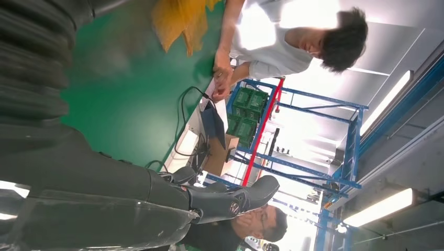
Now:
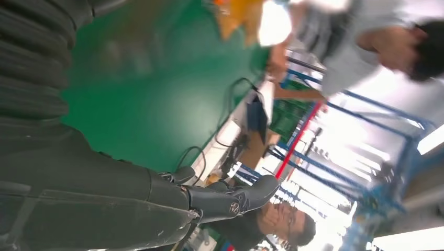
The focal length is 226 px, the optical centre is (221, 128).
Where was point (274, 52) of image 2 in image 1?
[217, 60]
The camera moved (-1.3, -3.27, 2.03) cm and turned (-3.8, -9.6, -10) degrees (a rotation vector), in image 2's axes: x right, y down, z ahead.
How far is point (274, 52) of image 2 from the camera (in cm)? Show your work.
Same point in image 1: (217, 60)
Lens distortion: small
With the camera's turn undone = (217, 60) rotated by (3.8, 9.6, 10) degrees = (269, 46)
Parallax in y = 46 − 52 = -6 px, too small to triangulate
Estimated depth ≈ 92.1 cm
